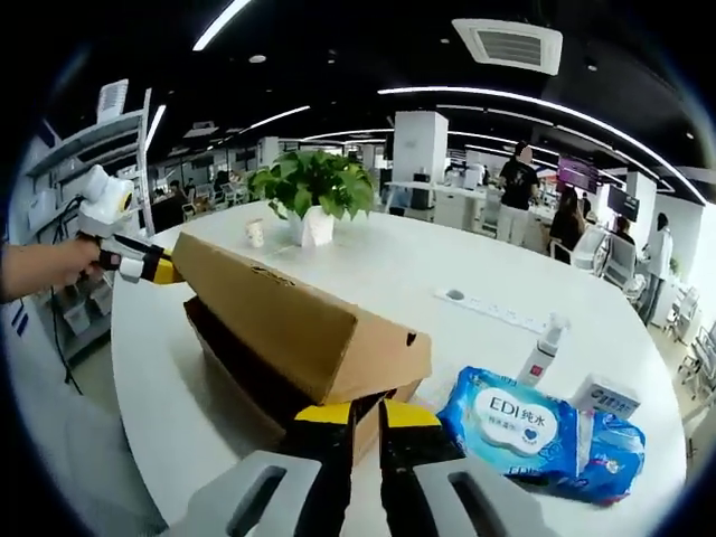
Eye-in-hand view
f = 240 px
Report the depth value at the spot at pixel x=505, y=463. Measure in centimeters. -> ~14.8 cm.
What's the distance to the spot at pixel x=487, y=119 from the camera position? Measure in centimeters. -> ~403.7 cm.
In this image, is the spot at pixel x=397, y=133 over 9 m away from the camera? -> No.
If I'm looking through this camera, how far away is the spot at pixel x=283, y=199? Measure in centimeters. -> ~60.2 cm.
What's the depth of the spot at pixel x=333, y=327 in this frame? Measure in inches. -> ~3.5 in.
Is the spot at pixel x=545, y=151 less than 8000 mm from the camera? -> Yes.
